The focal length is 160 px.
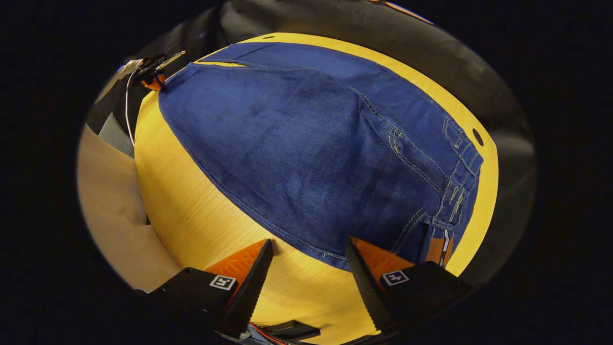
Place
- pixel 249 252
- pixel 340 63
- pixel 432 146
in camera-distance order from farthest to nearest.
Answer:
pixel 340 63 → pixel 432 146 → pixel 249 252

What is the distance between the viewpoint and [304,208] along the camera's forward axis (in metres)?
0.145

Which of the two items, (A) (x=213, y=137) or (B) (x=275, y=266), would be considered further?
(A) (x=213, y=137)

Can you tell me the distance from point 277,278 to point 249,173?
0.133 m

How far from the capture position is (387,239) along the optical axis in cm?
12.7

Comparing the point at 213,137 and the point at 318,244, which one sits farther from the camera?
the point at 213,137

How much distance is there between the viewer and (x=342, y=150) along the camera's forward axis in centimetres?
15.5

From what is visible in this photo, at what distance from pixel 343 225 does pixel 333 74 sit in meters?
0.253

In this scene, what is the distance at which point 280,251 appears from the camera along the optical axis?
0.137m

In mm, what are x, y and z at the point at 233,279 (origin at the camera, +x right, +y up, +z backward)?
(-45, -72, -66)

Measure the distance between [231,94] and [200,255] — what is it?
0.278 meters

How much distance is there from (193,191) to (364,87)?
0.976 ft

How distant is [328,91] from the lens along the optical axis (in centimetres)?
17.2

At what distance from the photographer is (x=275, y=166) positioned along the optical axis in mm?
158

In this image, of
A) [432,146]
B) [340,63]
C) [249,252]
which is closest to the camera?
[249,252]

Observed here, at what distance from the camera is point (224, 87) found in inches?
8.11

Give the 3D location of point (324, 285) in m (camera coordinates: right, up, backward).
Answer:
(0.020, -0.130, -0.122)

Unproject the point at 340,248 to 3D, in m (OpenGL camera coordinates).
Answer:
(0.033, -0.079, -0.131)

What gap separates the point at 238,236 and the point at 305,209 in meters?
0.085

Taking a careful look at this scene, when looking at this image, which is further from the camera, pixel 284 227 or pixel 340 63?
pixel 340 63

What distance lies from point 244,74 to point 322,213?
29.8cm

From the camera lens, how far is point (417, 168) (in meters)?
0.144

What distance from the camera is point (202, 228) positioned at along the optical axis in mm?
150
